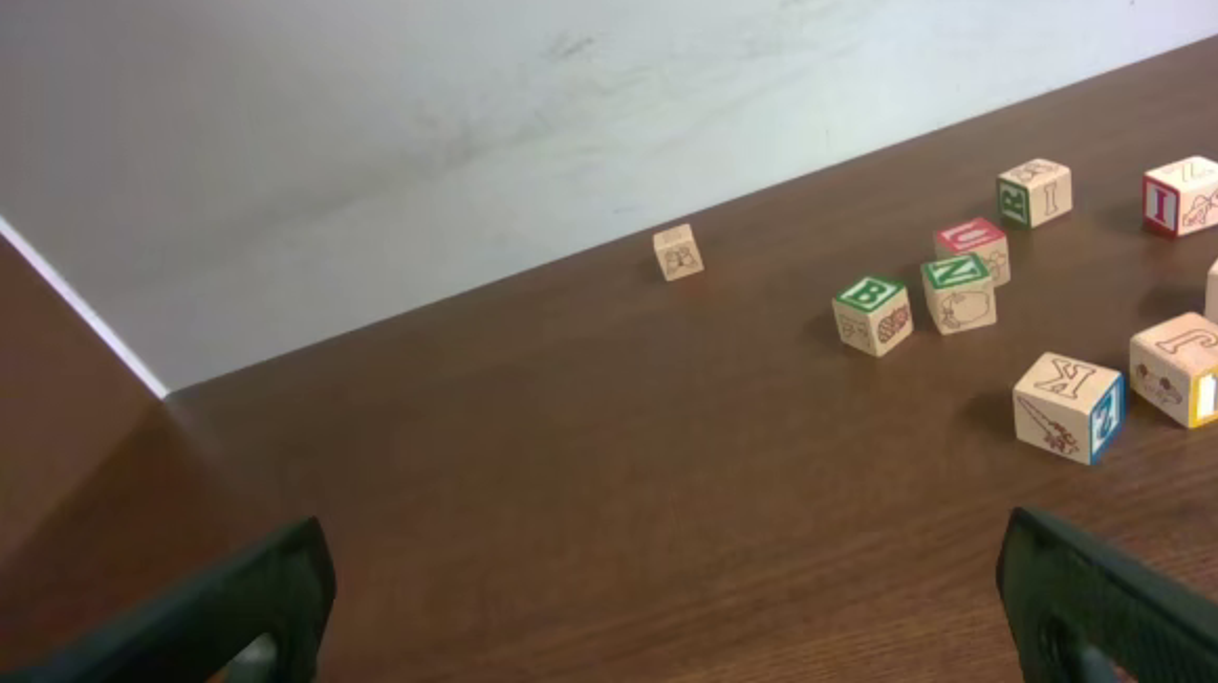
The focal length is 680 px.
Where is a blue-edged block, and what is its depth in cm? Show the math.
Location: (1072, 409)
Endpoints: (1013, 388), (1120, 424)
Size in pixels = √((1120 - 1013)² + (424 - 388)²) = 113 px
Physical size ≈ 4.4 cm
Depth = focal length × physical size / size in pixels = 680 × 4.4 / 113 = 26.5 cm
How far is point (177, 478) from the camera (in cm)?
52.8
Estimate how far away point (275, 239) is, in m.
0.616
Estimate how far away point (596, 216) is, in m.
0.625
